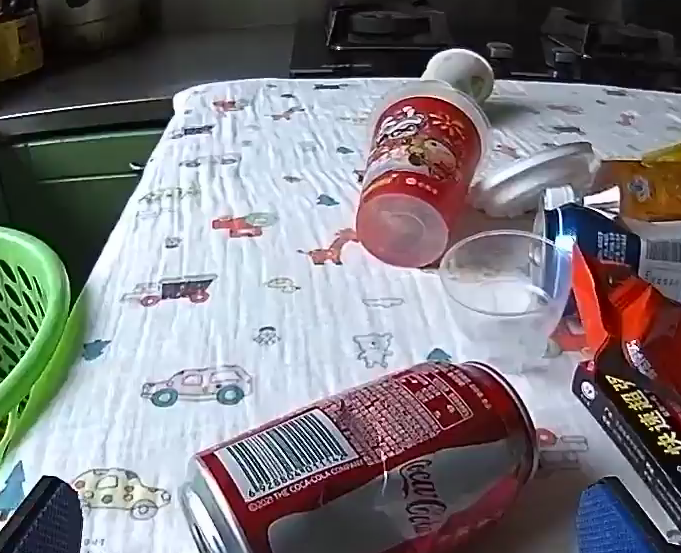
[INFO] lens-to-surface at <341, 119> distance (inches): 24.3
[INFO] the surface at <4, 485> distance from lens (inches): 9.2
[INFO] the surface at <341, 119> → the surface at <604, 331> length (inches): 17.5
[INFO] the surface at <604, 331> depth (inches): 8.9
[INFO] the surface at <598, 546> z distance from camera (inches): 4.0
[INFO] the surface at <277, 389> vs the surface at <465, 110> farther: surface at <465, 110>
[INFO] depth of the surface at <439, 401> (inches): 7.6
